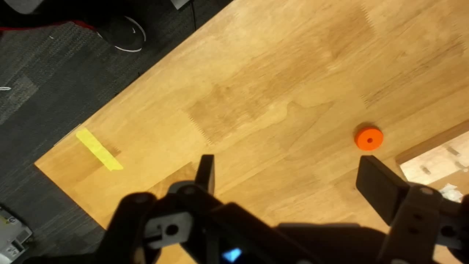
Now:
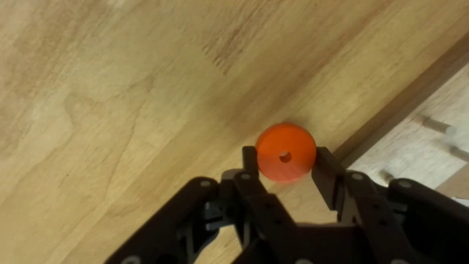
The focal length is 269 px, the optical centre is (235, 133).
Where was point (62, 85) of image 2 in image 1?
[290, 97]
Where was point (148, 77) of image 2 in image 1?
[331, 102]
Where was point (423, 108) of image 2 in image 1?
[449, 142]
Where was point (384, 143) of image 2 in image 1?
[427, 153]
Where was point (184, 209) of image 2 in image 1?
on the gripper
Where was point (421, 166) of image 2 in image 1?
[439, 166]
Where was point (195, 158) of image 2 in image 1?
[337, 142]
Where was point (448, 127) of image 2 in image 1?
[458, 153]
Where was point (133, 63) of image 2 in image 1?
[327, 95]
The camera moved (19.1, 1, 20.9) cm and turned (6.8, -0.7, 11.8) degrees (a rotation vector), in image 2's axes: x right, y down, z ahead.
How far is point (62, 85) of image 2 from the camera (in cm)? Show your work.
Same point in image 1: (290, 97)
Lens distortion: small
With the camera's turn undone = (290, 97) rotated by (-6.8, 0.7, -11.8) degrees = (288, 118)
Disparity in x = 288 - 62 = 226 px
Pixels from centre = 288 - 235 = 53 px
Depth = (focal length × move right - pixels from centre × move ahead) / disparity = (269 × 19.1 - 53 × 20.9) / 226 = (5137.9 - 1107.7) / 226 = 4030.2 / 226 = 17.8 cm
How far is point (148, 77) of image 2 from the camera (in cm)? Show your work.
Same point in image 1: (331, 102)
Lens distortion: small
With the camera's turn undone = (331, 102) rotated by (-6.8, 0.7, -11.8) degrees = (329, 115)
Disparity in x = 329 - 148 = 181 px
Pixels from centre = 329 - 235 = 94 px
Depth = (focal length × move right - pixels from centre × move ahead) / disparity = (269 × 19.1 - 94 × 20.9) / 181 = (5137.9 - 1964.6) / 181 = 3173.3 / 181 = 17.5 cm
